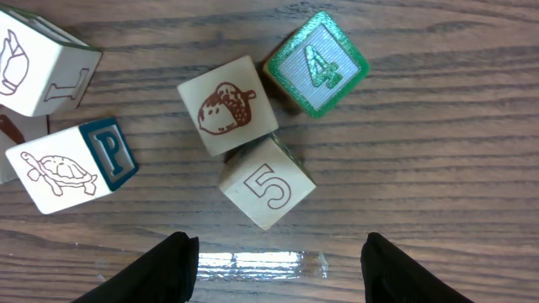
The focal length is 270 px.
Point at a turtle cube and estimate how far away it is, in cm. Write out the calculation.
Position in the image: (73, 165)
Edge pixels: (62, 131), (85, 201)
Apparent span = √((85 - 62)² + (201 - 131)²) = 74 px
True span ≈ 2.9 cm
Distance from the camera = focal length · true span / apparent span = 270 · 2.9 / 74 = 10.6 cm
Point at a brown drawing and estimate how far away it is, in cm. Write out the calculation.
Position in the image: (225, 108)
Edge pixels: (219, 133), (234, 85)
Apparent span = √((234 - 219)² + (133 - 85)²) = 50 px
True span ≈ 1.9 cm
Distance from the camera = focal length · true span / apparent span = 270 · 1.9 / 50 = 10.3 cm
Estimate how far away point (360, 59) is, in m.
0.102
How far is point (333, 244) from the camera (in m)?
0.158
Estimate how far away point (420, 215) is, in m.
0.157
